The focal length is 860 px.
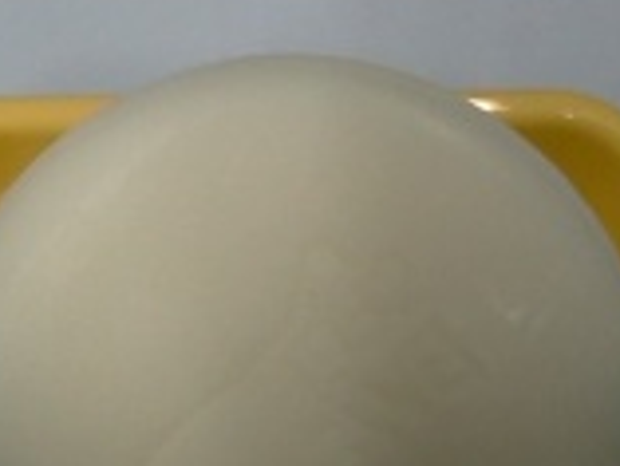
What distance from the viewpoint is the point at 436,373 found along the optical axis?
0.06 metres

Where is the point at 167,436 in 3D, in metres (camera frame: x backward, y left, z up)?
(-0.060, 0.010, -0.015)

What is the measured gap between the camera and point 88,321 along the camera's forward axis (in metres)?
0.06

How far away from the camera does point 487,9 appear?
7.35 inches

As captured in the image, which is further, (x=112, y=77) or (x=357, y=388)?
(x=112, y=77)

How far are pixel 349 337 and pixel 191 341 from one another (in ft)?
0.04

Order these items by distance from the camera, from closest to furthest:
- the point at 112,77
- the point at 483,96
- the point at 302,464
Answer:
the point at 302,464 < the point at 483,96 < the point at 112,77

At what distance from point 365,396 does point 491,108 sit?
0.292ft

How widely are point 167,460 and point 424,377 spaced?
0.02 metres

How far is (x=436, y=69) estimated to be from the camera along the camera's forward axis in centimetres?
18.2

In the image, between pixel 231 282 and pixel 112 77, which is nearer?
pixel 231 282

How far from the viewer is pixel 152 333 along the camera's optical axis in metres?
0.06

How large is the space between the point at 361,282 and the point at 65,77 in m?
0.12

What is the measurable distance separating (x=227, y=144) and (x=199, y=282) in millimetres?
11

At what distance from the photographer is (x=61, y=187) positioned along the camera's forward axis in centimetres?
6.9

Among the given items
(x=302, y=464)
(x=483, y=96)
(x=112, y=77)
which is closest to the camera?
(x=302, y=464)

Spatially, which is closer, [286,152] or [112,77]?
[286,152]

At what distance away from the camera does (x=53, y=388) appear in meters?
0.06

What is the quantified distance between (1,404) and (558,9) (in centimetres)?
15.8

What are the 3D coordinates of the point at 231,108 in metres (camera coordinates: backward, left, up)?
(-0.069, 0.006, 0.010)

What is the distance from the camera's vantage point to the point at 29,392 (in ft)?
0.20

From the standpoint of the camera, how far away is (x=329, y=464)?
61 mm

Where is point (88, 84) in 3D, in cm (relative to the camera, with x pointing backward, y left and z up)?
(-16.9, 4.4, 3.0)
